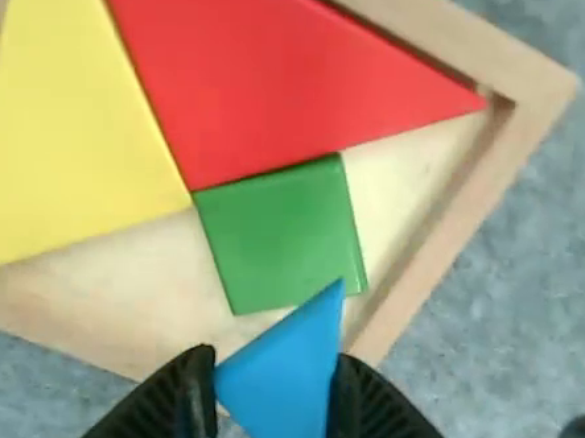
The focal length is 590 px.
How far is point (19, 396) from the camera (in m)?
0.179
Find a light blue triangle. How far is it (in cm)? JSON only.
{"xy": [280, 391], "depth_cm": 11.3}
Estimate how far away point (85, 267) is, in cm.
15.5
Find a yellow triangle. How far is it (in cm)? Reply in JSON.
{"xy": [60, 139], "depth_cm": 13.2}
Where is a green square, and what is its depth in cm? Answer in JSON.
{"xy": [280, 235], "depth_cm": 14.0}
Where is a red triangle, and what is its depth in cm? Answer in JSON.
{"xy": [271, 60], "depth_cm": 12.1}
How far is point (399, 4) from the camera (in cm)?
11.5
